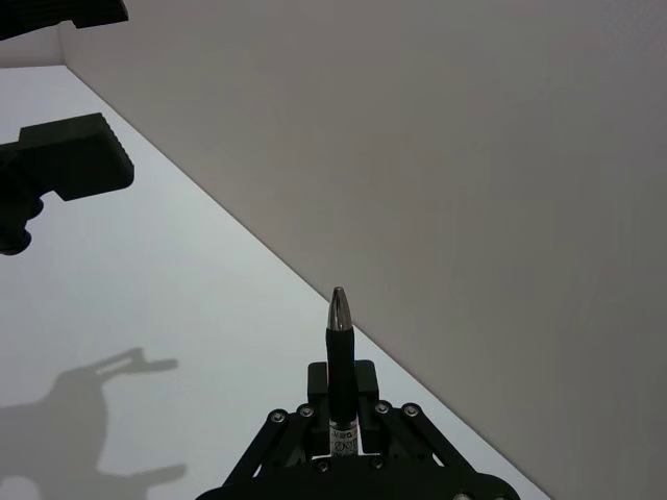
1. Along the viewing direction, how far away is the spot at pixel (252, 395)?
The spot at pixel (252, 395) sits about 15.6 inches away.
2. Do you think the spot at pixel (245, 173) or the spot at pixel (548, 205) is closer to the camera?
The spot at pixel (548, 205) is closer to the camera.
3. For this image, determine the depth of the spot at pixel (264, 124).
17.9 inches from the camera.
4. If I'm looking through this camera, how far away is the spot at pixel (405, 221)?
Its depth is about 15.1 inches.
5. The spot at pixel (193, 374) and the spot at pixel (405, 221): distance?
9.9 inches or so.
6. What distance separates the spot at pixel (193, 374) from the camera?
The depth is 15.5 inches.
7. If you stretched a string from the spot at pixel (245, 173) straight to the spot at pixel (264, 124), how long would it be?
Around 3.1 inches, point to point.
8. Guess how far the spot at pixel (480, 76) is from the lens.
I'd estimate 11.5 inches.
